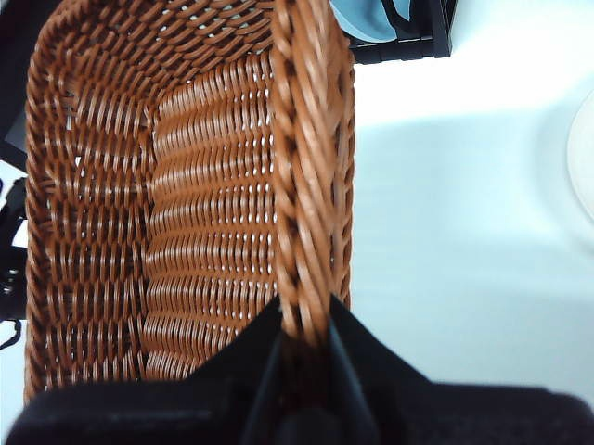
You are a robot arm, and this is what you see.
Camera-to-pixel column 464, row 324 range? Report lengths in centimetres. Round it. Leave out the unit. 32
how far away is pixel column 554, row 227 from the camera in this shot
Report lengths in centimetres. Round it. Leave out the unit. 32
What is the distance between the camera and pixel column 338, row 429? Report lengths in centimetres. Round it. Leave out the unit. 8
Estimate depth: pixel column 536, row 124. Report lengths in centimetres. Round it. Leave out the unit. 36
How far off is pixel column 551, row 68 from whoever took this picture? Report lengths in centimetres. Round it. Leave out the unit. 38
